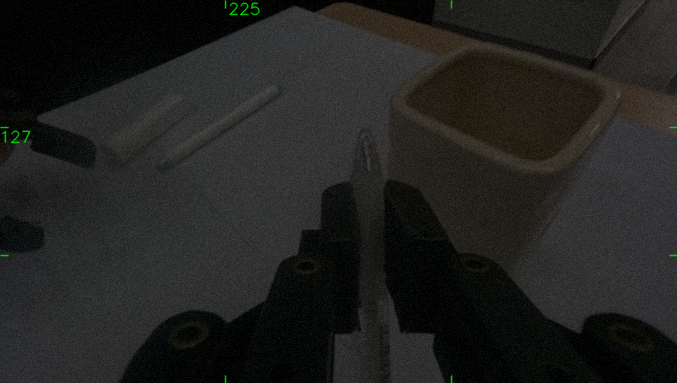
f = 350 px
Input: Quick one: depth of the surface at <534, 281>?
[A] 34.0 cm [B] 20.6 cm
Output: [B] 20.6 cm
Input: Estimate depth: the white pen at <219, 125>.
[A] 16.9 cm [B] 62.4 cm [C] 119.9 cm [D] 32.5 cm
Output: [D] 32.5 cm
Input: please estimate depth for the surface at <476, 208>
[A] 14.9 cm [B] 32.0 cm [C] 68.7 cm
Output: [A] 14.9 cm
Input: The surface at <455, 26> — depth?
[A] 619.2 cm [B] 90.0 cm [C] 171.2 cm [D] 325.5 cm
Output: [C] 171.2 cm
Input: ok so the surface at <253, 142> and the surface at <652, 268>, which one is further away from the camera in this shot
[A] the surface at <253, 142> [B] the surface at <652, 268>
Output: [A] the surface at <253, 142>
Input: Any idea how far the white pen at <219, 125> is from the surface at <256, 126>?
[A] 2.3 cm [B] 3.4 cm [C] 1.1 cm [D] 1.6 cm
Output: [B] 3.4 cm
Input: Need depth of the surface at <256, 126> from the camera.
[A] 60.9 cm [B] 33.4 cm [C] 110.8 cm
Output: [B] 33.4 cm
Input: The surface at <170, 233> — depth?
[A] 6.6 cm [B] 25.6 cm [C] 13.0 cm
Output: [B] 25.6 cm
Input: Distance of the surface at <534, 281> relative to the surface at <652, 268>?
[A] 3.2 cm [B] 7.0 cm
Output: [B] 7.0 cm
